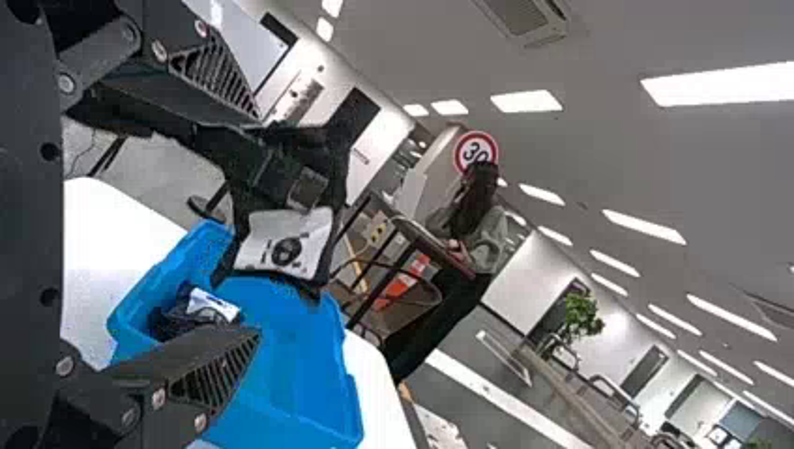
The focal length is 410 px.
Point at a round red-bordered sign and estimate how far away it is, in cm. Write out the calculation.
Pixel: (474, 148)
Opposite edges: (453, 156), (494, 143)
Size in the image = √((494 − 453)² + (156 − 143)²) = 43 px
True size ≈ 38.7 cm
Distance from the camera = focal length × true size ÷ size in the image = 410 × 38.7 ÷ 43 = 369.0 cm
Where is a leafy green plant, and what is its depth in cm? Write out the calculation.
Pixel: (583, 324)
Opposite edges: (569, 293), (584, 335)
Size in the image = √((584 − 569)² + (335 − 293)²) = 45 px
True size ≈ 70.6 cm
Distance from the camera = focal length × true size ÷ size in the image = 410 × 70.6 ÷ 45 = 643.2 cm
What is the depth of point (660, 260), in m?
5.202
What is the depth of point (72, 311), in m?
0.365
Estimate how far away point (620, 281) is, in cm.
670.8
